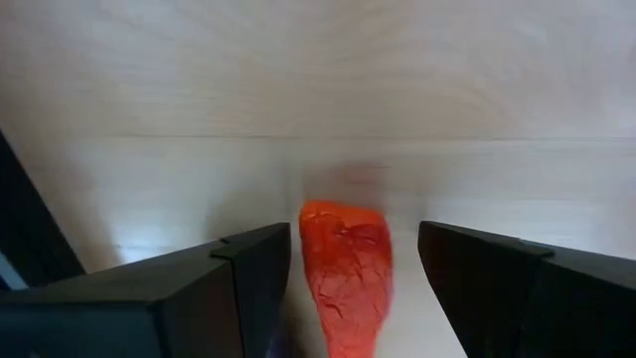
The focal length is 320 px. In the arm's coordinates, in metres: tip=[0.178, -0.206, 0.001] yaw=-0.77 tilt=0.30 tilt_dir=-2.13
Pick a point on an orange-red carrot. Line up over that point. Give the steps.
Orange-red carrot: at (345, 273)
Spot straight below the gripper: (350, 238)
Error right in the image: about -0.003 m
Error up in the image: about -0.006 m
Image right, in the arm's axes = (cos(yaw), sin(yaw)) = (cos(-0.77), sin(-0.77)) = (0.718, -0.696)
Image up, in the arm's axes = (-sin(yaw), cos(yaw)) = (0.696, 0.718)
Move = error right * image right + error up * image up = -0.003 * (0.718, -0.696) + (-0.006) * (0.696, 0.718) = (-0.006, -0.002) m
Target = tip + move = (0.178, -0.206) + (-0.006, -0.002) = (0.172, -0.208) m
Length of the move = sqrt((-0.006)^2 + (-0.002)^2) = 0.006 m
Lined up before the move (within 0.02 m)? 0.006 < 0.02, so yes
